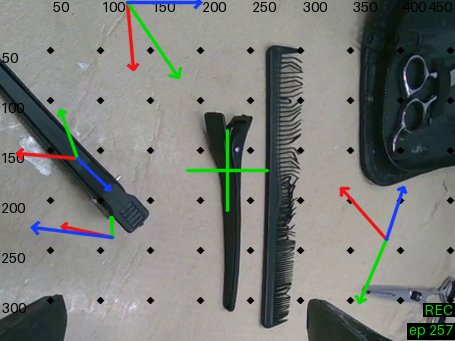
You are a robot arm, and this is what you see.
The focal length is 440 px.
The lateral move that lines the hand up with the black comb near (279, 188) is 5.2 cm to the right.
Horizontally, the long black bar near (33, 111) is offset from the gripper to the left.
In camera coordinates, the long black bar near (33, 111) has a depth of 17.7 cm.
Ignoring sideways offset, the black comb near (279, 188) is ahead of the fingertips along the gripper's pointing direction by 11.8 cm.
